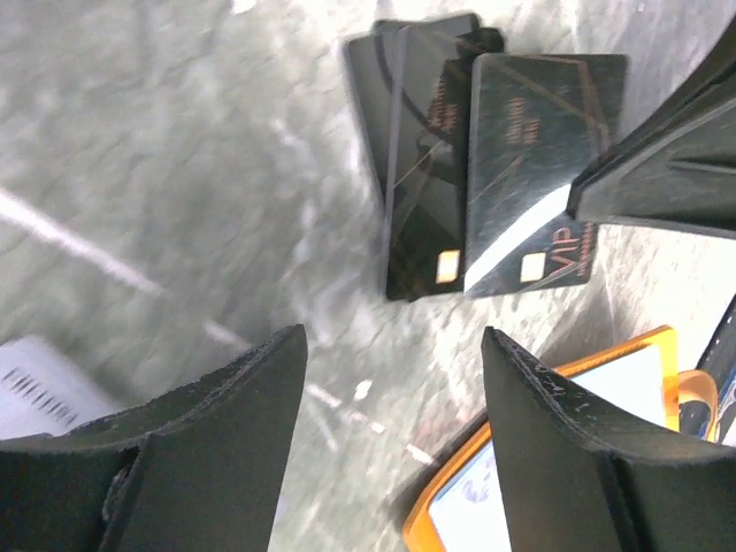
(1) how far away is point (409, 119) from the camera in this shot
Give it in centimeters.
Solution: 15.4 centimeters
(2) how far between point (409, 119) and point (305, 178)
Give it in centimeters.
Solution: 3.9 centimeters
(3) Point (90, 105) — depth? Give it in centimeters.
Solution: 11.3 centimeters
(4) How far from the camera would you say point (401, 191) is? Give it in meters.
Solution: 0.159 meters
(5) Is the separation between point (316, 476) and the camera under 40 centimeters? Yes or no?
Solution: yes
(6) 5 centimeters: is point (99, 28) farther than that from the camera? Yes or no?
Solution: yes
